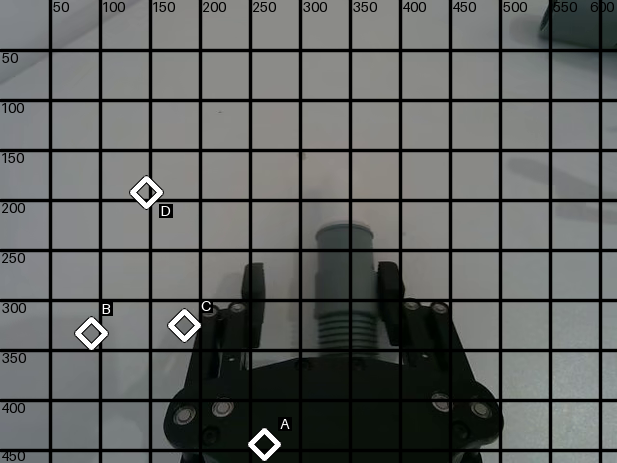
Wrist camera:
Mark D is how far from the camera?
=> About 19.1 cm
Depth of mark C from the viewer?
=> About 16.6 cm
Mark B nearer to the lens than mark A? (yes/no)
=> No
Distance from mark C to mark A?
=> About 9.0 cm
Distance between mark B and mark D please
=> About 7.1 cm
